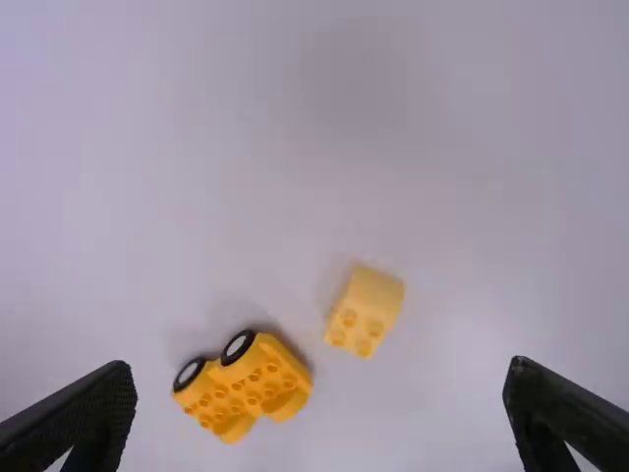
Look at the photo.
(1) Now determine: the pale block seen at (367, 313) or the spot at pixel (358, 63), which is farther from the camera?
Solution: The pale block seen at (367, 313).
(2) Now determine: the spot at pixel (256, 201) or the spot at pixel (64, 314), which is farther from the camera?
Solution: The spot at pixel (64, 314).
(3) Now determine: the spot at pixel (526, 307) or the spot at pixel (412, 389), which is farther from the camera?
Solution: The spot at pixel (412, 389).
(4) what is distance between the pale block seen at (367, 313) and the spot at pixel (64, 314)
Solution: 219 millimetres.
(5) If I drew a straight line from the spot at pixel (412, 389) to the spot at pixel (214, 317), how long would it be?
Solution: 144 millimetres.
